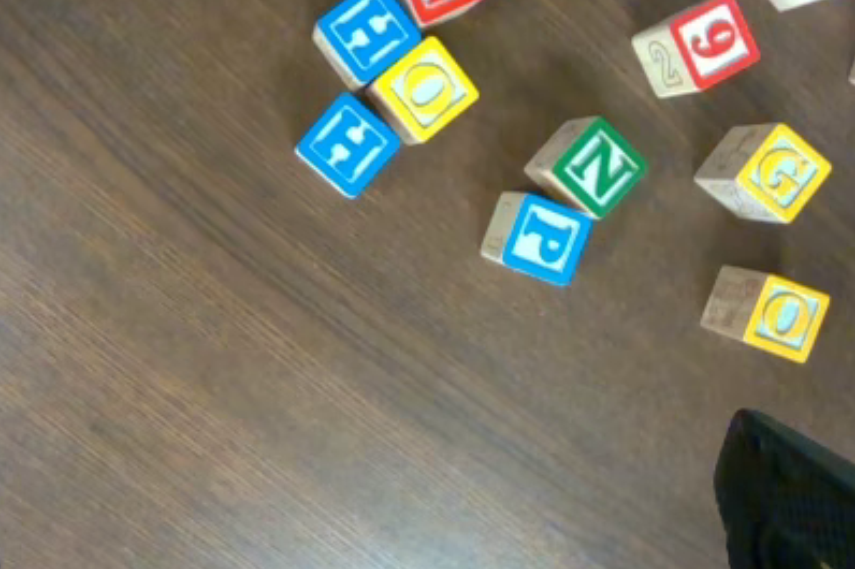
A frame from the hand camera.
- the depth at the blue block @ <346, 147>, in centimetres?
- 27.1 cm
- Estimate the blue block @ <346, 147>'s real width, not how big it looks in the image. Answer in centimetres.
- 3.0 cm
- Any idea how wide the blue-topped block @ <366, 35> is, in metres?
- 0.034 m
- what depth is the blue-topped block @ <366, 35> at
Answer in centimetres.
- 26.9 cm
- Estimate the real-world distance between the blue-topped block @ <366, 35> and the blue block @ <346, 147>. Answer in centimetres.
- 4.4 cm
